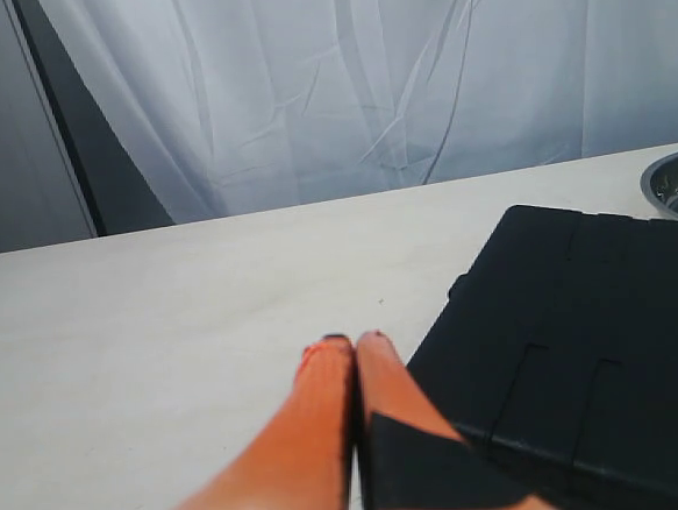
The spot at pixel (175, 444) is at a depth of 0.413 m.
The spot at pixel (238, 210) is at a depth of 0.767 m.
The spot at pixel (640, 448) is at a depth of 0.267 m.
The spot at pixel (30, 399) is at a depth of 0.469 m.
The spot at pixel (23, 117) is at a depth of 0.714 m.
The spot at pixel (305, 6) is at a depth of 0.611 m.
